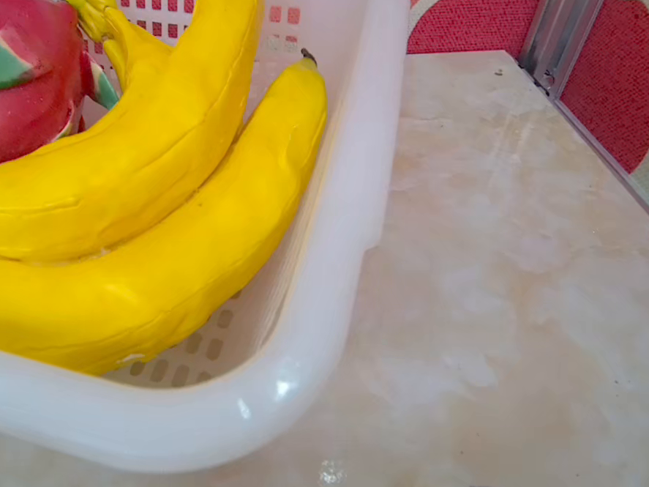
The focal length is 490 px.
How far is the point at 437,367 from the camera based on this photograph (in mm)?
227

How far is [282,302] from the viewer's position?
11.6 cm

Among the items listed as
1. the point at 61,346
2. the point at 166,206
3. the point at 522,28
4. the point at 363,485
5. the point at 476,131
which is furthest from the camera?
the point at 522,28

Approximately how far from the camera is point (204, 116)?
162 mm

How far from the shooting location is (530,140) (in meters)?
0.361

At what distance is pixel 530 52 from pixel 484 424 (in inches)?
15.07

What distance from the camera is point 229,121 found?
0.171m

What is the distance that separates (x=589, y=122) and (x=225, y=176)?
424 millimetres

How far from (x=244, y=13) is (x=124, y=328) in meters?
0.114

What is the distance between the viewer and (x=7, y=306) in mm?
129

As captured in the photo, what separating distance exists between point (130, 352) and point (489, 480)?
0.139m

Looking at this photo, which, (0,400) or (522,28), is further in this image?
(522,28)

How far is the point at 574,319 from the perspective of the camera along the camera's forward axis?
0.258 m

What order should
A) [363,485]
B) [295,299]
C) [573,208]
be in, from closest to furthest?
[295,299]
[363,485]
[573,208]

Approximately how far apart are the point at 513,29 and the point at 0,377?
0.513 metres

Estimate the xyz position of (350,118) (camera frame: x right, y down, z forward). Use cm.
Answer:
(0.7, -3.7, 16.3)

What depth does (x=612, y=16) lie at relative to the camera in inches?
18.17

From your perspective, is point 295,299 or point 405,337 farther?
point 405,337

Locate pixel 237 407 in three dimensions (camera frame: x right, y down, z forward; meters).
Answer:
(-0.017, 0.028, 0.090)

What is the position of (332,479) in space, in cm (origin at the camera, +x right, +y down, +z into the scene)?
(0.1, 8.1, 18.7)

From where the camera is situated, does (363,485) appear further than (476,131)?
No

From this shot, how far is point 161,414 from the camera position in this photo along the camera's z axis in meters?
0.086
